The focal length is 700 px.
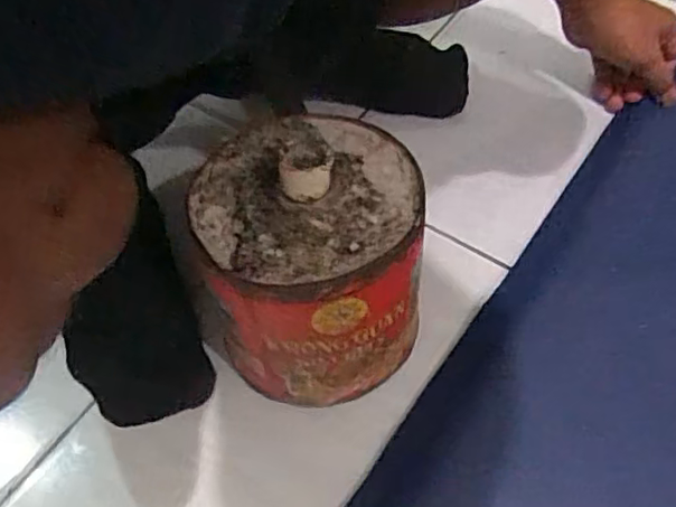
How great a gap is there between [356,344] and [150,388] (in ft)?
0.582

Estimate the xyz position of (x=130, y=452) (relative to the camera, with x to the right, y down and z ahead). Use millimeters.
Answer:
(-150, 144, 500)

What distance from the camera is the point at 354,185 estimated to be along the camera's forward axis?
439 mm

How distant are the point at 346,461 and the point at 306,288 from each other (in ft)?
0.525

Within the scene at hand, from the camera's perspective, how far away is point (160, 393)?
1.722 ft

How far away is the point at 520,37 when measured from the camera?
70.5 cm

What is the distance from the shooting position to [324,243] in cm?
41.3

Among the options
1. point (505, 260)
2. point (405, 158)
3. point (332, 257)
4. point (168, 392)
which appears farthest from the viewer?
point (505, 260)

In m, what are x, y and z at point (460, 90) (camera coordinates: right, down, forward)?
(0.119, -0.158, 0.682)

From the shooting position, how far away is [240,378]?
52.5 cm

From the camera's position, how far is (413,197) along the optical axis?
1.429ft

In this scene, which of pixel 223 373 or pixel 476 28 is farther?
pixel 476 28

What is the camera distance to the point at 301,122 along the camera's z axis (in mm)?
470

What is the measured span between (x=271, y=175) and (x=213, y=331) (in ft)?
0.534

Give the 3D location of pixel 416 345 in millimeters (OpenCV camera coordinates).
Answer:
(59, 69, 530)

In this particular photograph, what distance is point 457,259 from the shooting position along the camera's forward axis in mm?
583

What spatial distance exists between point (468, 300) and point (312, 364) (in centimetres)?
16.3

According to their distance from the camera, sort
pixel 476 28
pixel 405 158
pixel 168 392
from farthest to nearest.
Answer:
pixel 476 28 > pixel 168 392 > pixel 405 158

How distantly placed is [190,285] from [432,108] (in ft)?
0.966

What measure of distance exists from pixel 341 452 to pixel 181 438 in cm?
11.7

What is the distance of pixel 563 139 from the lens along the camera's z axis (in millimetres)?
646

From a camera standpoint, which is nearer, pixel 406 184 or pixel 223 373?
pixel 406 184

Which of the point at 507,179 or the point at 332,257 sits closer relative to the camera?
the point at 332,257
